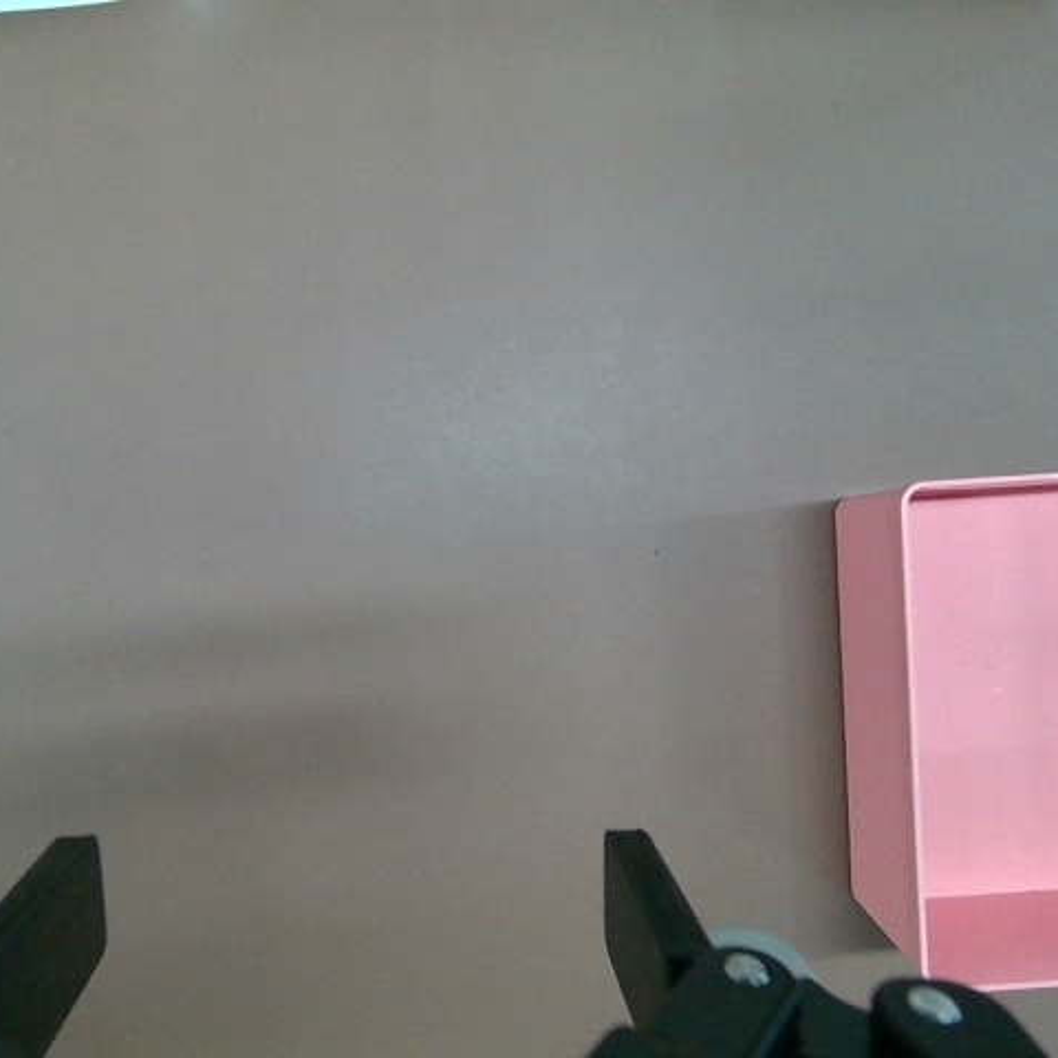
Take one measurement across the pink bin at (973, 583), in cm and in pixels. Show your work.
Actual span ≈ 33.7 cm
Edges: (973, 481), (991, 987)
Apparent span = √((991 - 973)² + (987 - 481)²) = 506 px
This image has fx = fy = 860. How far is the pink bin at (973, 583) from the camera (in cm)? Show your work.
Depth = focal length · actual span / apparent span = 860 · 33.7 / 506 = 57.3 cm
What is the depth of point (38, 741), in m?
0.613
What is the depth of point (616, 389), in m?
0.607
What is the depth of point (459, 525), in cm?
61.0
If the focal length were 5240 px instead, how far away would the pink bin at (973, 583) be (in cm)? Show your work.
Depth = focal length · actual span / apparent span = 5240 · 33.7 / 506 = 349.0 cm
